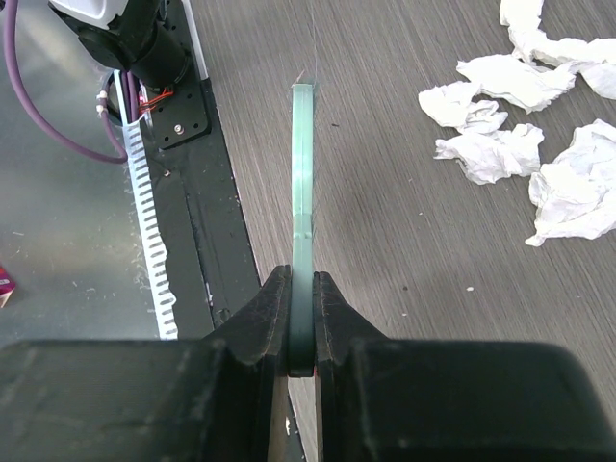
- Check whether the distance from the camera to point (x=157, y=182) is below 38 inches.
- Yes.
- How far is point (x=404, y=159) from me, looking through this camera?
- Estimated at 367 millimetres.
